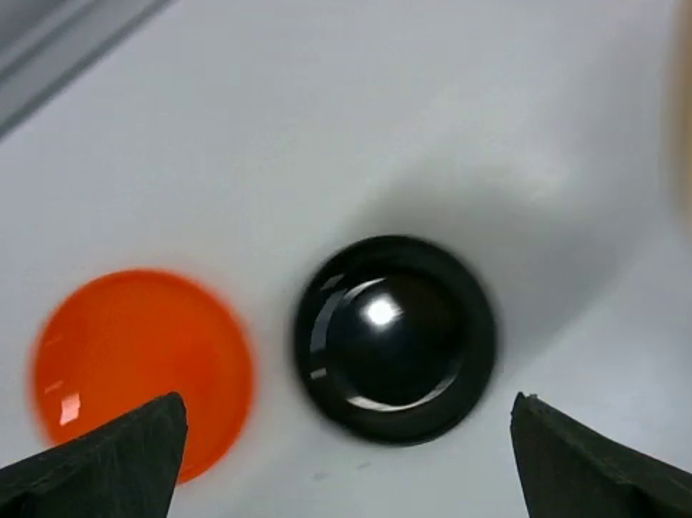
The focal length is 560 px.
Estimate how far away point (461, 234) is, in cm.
41.9
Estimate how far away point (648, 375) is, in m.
0.428
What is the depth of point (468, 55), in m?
0.420
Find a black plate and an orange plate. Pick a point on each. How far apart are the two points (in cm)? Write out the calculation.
Black plate: at (396, 339), depth ~ 40.8 cm
Orange plate: at (137, 360), depth ~ 39.4 cm
Gap across the image ~ 18.4 cm
Depth gap = 40.8 - 39.4 = 1.4 cm
Distance = sqrt(gap across the image**2 + depth gap**2) = sqrt(18.4**2 + 1.4**2) = 18.5 cm
